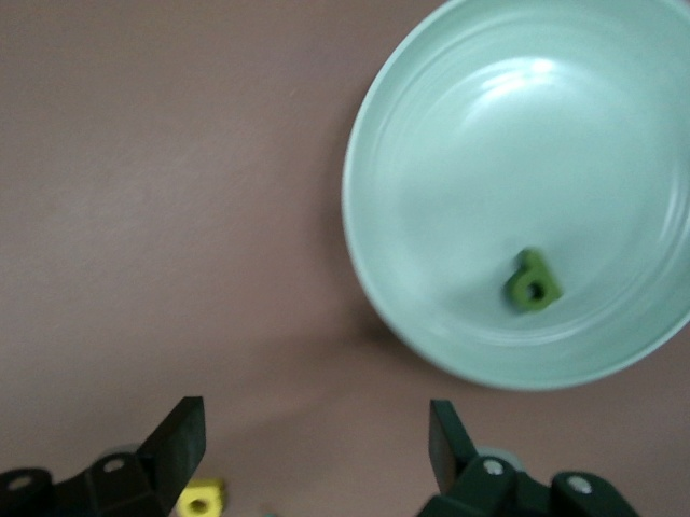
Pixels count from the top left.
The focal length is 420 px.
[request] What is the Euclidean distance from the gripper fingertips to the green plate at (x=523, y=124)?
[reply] ~17.3 centimetres.
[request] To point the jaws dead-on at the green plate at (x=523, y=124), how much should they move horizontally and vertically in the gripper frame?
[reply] Right by 10.2 centimetres, up by 12.3 centimetres.
